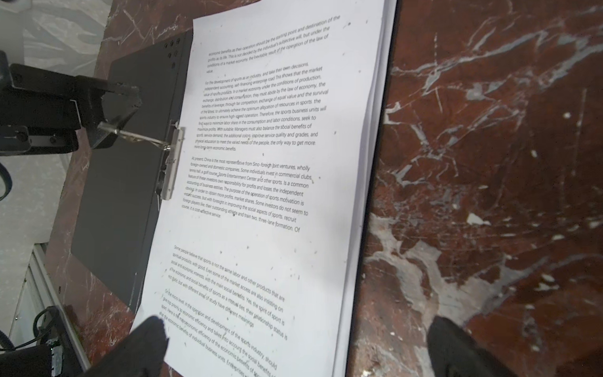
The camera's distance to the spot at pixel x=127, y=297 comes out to 30.4 cm.
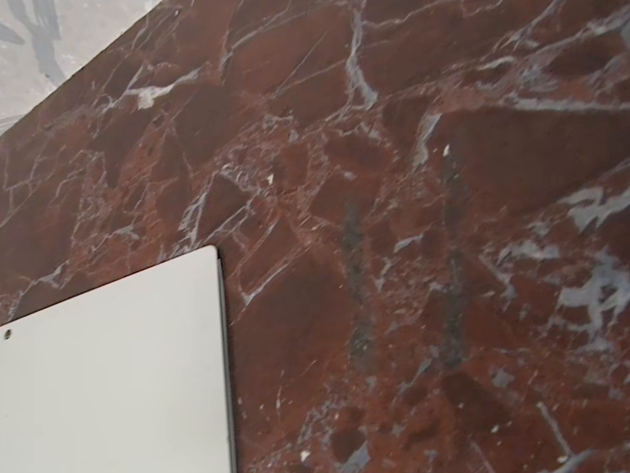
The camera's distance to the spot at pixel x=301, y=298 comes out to 28.1 cm.
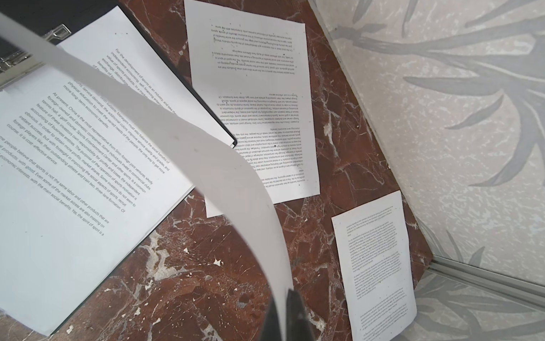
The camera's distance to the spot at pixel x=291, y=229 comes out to 42.6 cm.
